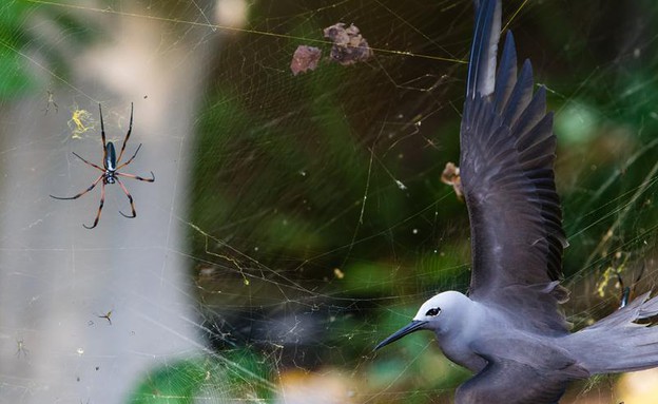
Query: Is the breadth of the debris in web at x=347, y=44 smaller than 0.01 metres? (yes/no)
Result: No
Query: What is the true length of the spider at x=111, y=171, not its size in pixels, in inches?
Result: 3.5 inches.
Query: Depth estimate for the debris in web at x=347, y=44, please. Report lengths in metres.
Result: Its depth is about 1.083 metres.
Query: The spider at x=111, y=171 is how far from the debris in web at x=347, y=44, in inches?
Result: 7.5 inches or so.
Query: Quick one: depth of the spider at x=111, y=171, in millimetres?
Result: Somewhere near 1040 millimetres.
